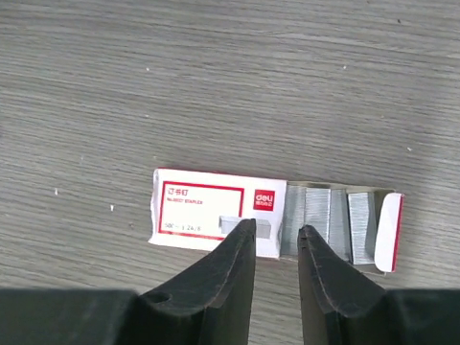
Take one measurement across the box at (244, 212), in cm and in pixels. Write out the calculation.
Physical span ≈ 12.2 cm
Endpoints: (151, 202), (399, 231)
Span in the image = √((399 − 151)² + (231 − 202)²) = 250 px
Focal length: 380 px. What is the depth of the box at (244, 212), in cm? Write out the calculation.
Distance = focal length × physical span ÷ span in the image = 380 × 12.2 ÷ 250 = 18.5 cm
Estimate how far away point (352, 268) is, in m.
0.097
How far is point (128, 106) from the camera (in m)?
0.205
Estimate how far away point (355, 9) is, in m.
0.193
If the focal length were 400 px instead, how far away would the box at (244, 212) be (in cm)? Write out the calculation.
Distance = focal length × physical span ÷ span in the image = 400 × 12.2 ÷ 250 = 19.5 cm
